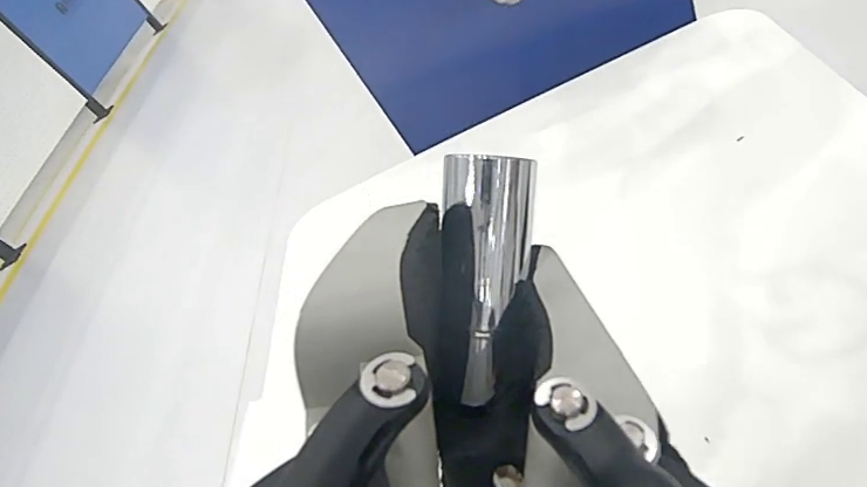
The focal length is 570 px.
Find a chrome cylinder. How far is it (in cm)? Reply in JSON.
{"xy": [490, 193], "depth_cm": 11.0}
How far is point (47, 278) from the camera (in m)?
2.56
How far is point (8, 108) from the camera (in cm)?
320.1
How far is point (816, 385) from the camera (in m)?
0.33
